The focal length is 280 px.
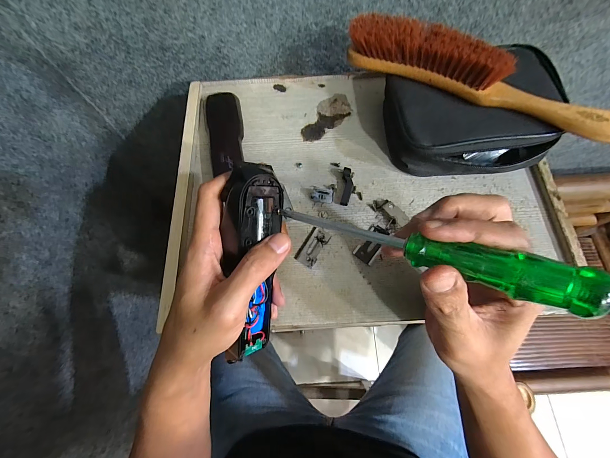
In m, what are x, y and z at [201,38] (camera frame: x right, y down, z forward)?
(-0.126, -0.232, 0.334)

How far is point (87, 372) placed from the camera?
17.32 inches

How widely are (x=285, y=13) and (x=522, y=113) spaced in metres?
0.270

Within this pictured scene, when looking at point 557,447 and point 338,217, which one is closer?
point 338,217

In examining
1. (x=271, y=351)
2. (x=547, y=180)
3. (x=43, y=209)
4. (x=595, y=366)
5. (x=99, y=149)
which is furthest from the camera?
(x=595, y=366)

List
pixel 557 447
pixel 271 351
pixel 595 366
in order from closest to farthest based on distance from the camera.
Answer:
1. pixel 271 351
2. pixel 595 366
3. pixel 557 447

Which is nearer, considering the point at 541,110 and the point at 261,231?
the point at 261,231

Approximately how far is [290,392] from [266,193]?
1.607 feet

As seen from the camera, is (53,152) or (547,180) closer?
(547,180)

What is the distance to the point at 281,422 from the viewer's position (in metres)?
0.490

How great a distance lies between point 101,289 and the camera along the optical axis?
0.486 metres

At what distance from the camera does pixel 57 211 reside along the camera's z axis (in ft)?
1.355

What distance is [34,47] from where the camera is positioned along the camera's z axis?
33.4 cm

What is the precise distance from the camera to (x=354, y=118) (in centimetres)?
33.3

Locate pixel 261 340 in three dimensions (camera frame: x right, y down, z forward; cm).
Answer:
(-3.8, 9.7, 24.0)

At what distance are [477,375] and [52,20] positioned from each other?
21.17 inches

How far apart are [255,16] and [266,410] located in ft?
2.013

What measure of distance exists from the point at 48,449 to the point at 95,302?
0.652 feet

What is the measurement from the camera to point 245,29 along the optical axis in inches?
12.92

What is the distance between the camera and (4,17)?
0.302m

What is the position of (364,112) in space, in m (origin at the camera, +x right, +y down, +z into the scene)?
(0.073, -0.141, 0.334)

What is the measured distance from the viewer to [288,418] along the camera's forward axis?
49.8 cm

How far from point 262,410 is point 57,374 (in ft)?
1.065
